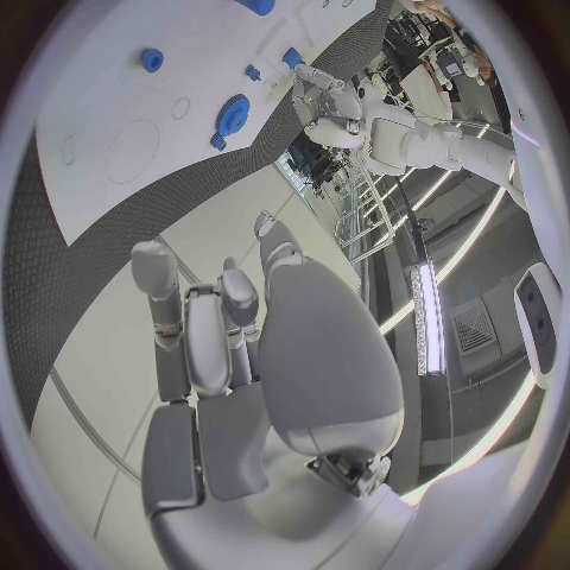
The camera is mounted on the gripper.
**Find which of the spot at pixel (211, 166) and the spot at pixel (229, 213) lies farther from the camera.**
the spot at pixel (229, 213)

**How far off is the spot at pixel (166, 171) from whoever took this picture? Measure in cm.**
18 centimetres

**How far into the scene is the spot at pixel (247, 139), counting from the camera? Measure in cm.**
31 centimetres

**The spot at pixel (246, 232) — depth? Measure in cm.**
127 centimetres

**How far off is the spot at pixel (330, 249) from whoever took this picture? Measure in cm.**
148 centimetres

